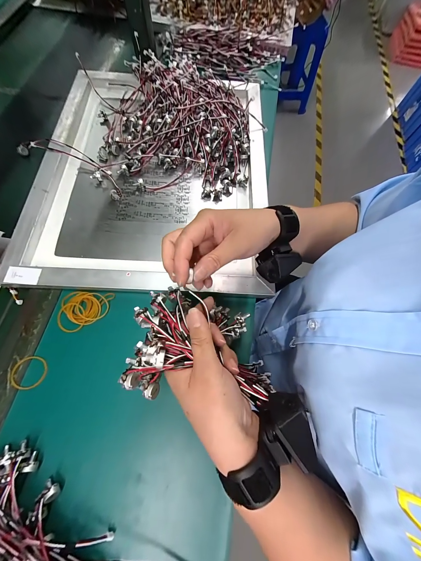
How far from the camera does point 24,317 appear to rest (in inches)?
12.50

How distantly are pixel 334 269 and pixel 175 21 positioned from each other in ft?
2.63

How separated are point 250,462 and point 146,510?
0.611 feet

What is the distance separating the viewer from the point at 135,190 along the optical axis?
403 mm

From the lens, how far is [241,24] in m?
0.56

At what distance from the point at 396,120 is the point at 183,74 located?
1.94 metres

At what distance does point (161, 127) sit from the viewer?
0.42 m

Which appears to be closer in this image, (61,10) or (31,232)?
(31,232)

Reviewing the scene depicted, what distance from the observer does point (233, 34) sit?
0.54 m

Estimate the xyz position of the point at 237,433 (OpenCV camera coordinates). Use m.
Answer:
(0.022, 0.122, 0.169)

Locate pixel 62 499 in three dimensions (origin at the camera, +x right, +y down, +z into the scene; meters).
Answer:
(-0.174, 0.257, 0.249)

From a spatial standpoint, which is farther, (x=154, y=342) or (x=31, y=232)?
(x=31, y=232)

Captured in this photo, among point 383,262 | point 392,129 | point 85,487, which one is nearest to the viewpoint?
point 383,262

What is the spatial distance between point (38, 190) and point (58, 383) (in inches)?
12.54

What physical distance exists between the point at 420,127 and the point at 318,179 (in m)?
0.71

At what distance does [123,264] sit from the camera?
0.34 m

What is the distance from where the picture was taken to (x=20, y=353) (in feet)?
0.98

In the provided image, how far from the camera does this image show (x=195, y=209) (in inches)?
15.66

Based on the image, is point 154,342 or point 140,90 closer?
point 154,342

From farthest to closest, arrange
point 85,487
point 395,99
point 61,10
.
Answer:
point 395,99 > point 61,10 > point 85,487

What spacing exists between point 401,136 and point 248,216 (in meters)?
2.12

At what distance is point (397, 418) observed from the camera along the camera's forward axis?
0.13 m

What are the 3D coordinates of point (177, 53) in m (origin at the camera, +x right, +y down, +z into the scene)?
(-0.080, -0.557, 0.520)
